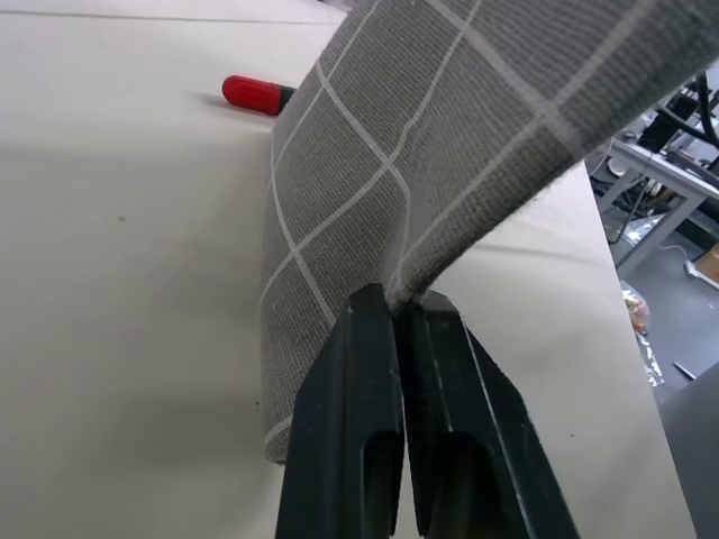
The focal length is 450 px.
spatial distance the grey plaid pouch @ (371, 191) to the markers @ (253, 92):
18.2 cm
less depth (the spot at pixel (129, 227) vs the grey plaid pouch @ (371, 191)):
the grey plaid pouch @ (371, 191)
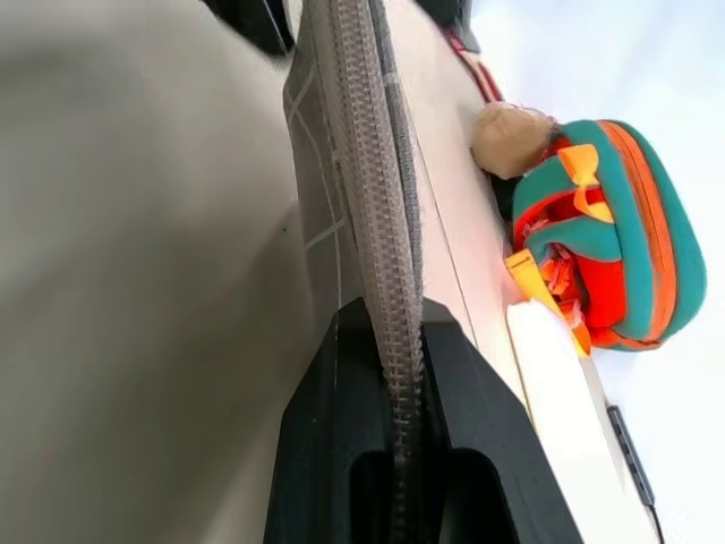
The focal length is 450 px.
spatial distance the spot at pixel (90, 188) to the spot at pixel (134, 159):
2.0 cm
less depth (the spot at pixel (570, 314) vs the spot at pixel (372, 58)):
the spot at pixel (372, 58)
